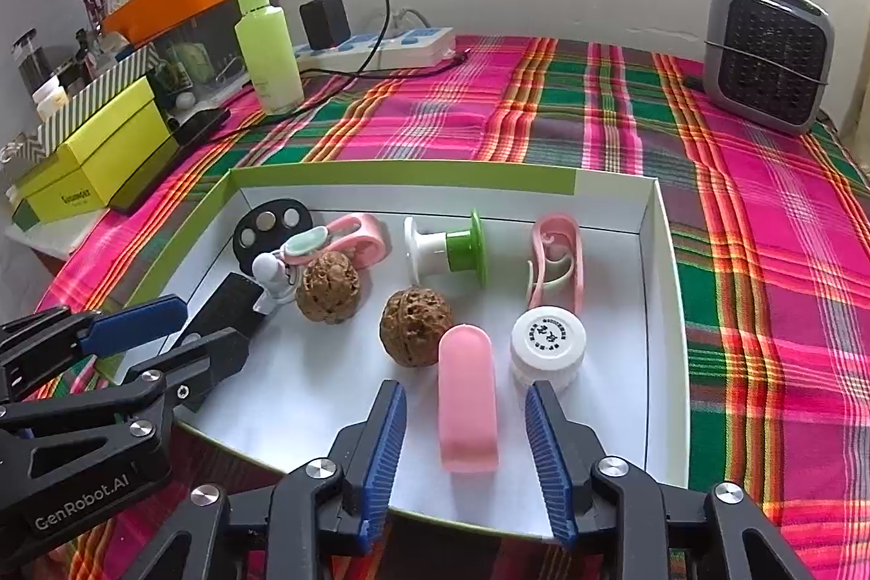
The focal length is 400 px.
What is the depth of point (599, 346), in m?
0.149
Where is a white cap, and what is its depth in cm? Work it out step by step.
Pixel: (547, 341)
Opposite edges: (510, 343), (585, 350)
Size in the image = sqrt((585 - 510)**2 + (350 - 343)**2) = 75 px
Real size ~ 2.6 cm
Distance from the camera = focal length * real size / size in the image = 400 * 2.6 / 75 = 13.9 cm
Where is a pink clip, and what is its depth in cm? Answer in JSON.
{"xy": [557, 260], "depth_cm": 15.9}
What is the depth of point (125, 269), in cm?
22.5
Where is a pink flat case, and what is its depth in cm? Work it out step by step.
Pixel: (466, 399)
Opposite edges: (466, 324), (468, 473)
Size in the image = sqrt((468 - 466)**2 + (473 - 324)**2) = 149 px
Real size ~ 4.8 cm
Distance from the camera = focal length * real size / size in the image = 400 * 4.8 / 149 = 12.9 cm
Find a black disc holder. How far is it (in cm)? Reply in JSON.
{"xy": [269, 228], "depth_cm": 18.2}
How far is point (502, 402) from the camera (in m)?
0.141
